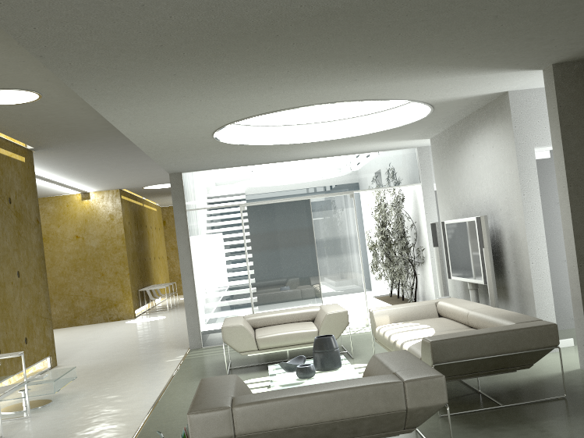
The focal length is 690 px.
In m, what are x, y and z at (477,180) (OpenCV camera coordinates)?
(2.24, -0.46, 8.23)

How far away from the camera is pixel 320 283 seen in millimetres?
10734

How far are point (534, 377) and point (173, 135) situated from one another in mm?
4307

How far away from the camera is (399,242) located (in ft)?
37.1

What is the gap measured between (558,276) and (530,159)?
1269mm

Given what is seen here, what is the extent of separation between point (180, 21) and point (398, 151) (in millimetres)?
7466

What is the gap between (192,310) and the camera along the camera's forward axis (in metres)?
10.6

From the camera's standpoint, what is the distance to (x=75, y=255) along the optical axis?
17618 millimetres

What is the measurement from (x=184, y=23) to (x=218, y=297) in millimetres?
7203

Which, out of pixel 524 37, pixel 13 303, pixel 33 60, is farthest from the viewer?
pixel 13 303

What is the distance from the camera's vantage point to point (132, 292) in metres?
17.9

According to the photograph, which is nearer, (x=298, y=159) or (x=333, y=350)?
(x=333, y=350)

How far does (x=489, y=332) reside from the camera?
5172 mm

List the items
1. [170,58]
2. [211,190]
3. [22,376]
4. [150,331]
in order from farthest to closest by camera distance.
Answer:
[150,331]
[211,190]
[22,376]
[170,58]

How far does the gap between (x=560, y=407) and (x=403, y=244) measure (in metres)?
6.66

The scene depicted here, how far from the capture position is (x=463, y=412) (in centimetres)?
512

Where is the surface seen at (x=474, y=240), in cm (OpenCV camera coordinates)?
(211, 25, 790)

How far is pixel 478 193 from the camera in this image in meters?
8.25

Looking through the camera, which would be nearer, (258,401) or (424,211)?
(258,401)

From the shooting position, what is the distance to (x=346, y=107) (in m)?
8.37

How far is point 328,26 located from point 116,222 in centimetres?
1435

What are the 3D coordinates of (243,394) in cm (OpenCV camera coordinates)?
(-31, 112, 443)

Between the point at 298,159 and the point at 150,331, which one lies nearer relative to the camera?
the point at 298,159
